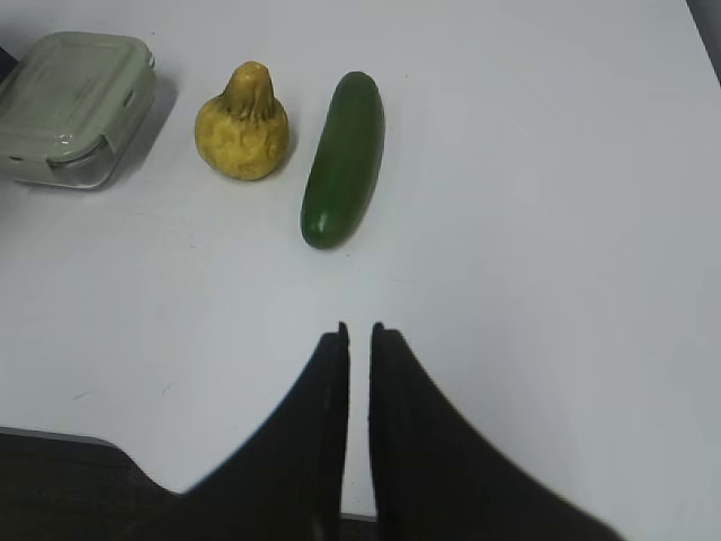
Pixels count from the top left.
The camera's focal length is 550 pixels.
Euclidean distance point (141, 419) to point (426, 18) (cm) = 45.9
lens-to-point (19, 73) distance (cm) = 43.2
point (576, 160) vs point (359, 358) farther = point (576, 160)
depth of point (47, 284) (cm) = 39.4
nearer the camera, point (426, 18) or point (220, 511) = point (220, 511)
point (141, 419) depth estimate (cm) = 33.7
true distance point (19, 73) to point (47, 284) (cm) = 17.1
